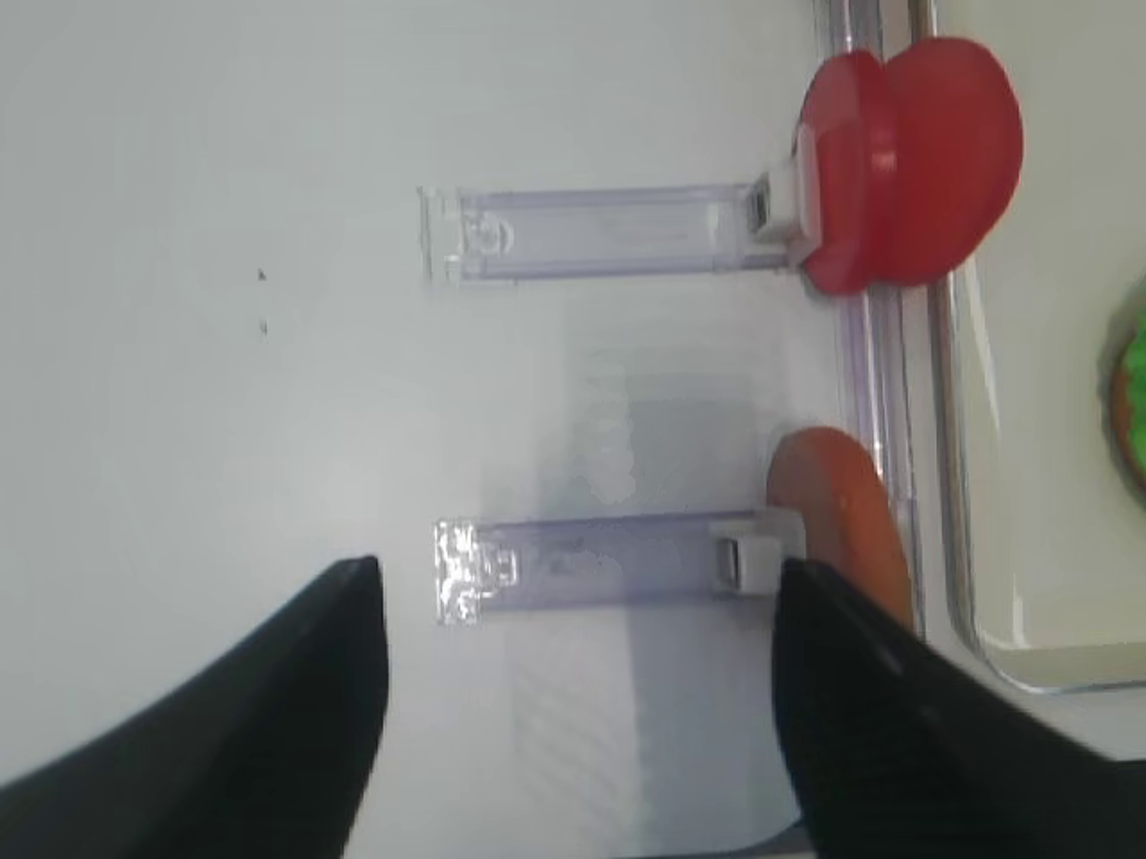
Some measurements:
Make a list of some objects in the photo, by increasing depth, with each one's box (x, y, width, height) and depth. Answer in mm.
- orange-brown toy food: [766, 428, 147, 200], 270 mm
- red plastic toy food: [800, 38, 222, 255], 288 mm
- clear plastic rail: [419, 129, 401, 157], 315 mm
- clear plastic rail: [435, 508, 369, 117], 342 mm
- cream plastic tray: [938, 0, 208, 689], 354 mm

